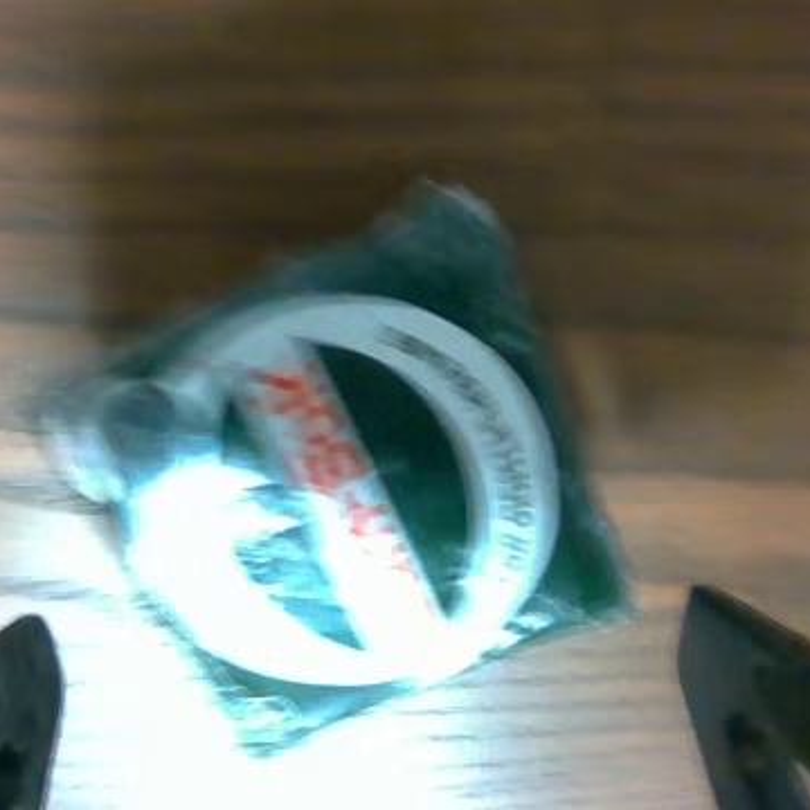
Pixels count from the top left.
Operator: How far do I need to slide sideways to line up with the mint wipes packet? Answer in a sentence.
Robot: Seen from the wrist camera, the mint wipes packet is offset from the fingertips by 0.003 meters left.
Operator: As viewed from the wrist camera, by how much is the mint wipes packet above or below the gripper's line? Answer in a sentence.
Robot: The gripper-frame vertical offset from the gripper line to the mint wipes packet comes out to 0.029 meters up.
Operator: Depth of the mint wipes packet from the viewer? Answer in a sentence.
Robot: In camera coordinates, the mint wipes packet has a depth of 0.091 meters.
